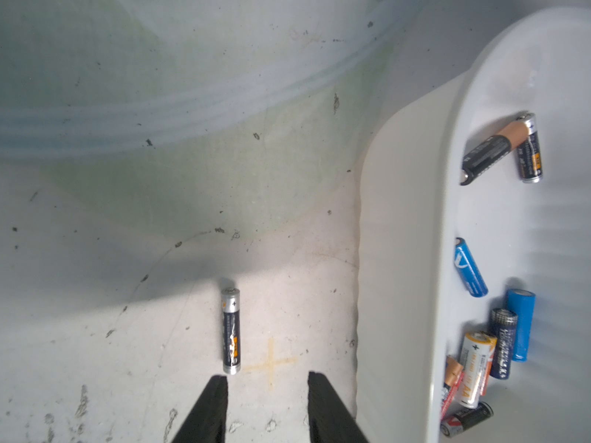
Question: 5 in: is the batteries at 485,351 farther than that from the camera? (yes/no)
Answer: Yes.

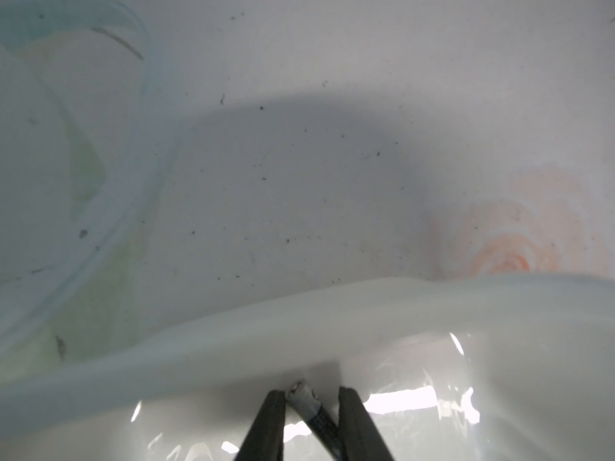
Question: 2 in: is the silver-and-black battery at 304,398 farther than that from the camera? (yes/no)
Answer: Yes.

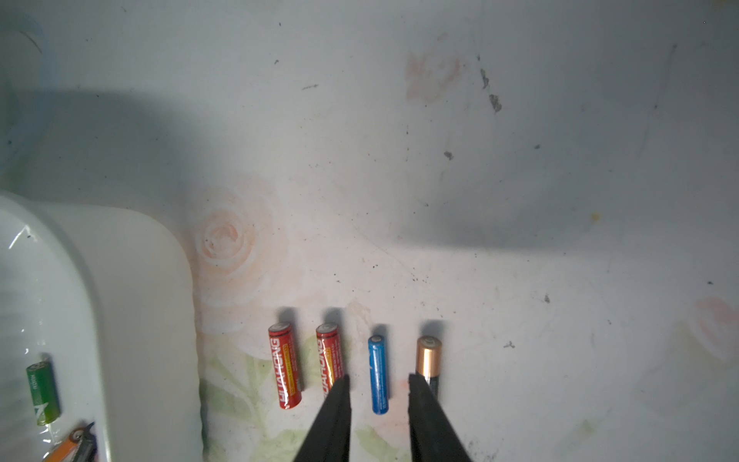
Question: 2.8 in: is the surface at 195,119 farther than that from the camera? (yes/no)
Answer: Yes.

